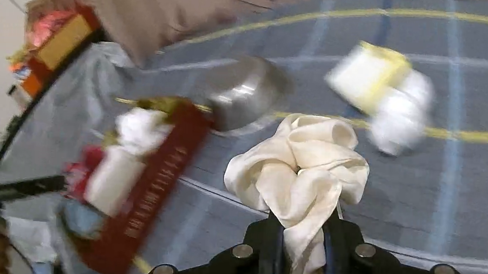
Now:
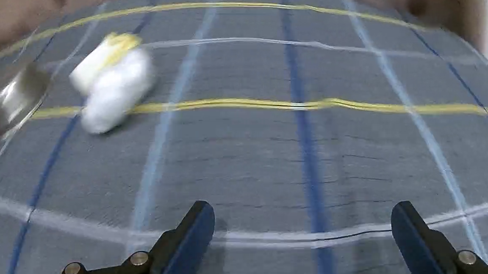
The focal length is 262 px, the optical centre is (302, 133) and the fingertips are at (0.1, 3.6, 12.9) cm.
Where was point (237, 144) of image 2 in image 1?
out of view
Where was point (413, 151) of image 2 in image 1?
out of view
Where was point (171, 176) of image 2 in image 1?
[466, 208]
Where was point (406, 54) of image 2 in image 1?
out of view
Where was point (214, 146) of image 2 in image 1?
out of view
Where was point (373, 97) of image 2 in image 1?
out of view
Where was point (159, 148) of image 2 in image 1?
[451, 178]
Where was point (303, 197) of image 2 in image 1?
out of view
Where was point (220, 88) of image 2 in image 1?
out of view
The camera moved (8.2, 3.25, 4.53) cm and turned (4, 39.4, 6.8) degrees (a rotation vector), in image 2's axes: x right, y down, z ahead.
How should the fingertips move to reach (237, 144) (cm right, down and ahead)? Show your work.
In image 1: out of view, so can't triangulate
Depth ≈ 17.3 cm
Right of the camera ≈ -4.5 cm
Down from the camera ≈ 0.7 cm
From the fingertips = (right, down, depth) - fingertips = (-4.5, 0.7, 17.3) - (0.1, 3.6, 12.9) = (-4.6, -2.9, 4.4) cm
Between the fingers? no
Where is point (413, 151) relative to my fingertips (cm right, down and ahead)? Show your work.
In image 1: out of view, so can't triangulate
Depth ≈ 18.7 cm
Right of the camera ≈ 8.5 cm
Down from the camera ≈ 1.3 cm
From the fingertips = (right, down, depth) - fingertips = (8.5, 1.3, 18.7) - (0.1, 3.6, 12.9) = (8.4, -2.3, 5.8) cm
Between the fingers? no
